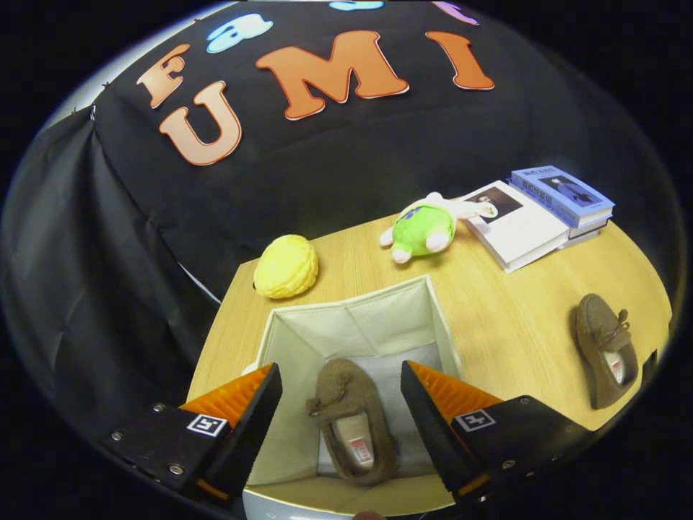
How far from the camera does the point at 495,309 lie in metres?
0.325

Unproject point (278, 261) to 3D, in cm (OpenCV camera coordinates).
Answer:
(-14.4, 0.4, 48.7)

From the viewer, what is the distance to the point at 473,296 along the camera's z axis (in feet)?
1.199

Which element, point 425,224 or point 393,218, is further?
point 393,218

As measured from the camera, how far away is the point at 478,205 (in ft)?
1.292

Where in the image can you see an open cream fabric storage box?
[432, 307]

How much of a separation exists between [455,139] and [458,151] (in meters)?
0.046

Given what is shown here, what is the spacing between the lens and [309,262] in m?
0.493

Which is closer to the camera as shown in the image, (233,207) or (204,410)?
(204,410)

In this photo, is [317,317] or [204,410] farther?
[317,317]

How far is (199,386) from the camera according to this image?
0.375m

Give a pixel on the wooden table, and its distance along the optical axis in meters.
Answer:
[506, 318], 0.302 meters

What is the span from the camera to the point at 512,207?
425 mm

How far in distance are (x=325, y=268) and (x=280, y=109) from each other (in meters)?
0.537

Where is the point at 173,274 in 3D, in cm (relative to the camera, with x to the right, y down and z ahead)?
(-69.0, 6.0, 76.3)

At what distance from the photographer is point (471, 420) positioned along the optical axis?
0.199 feet

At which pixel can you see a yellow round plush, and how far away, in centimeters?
(286,266), 47.5 centimeters

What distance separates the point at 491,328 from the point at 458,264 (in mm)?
181

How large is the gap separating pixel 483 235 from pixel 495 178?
39.0 centimetres

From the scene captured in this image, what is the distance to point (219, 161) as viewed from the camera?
0.628 meters
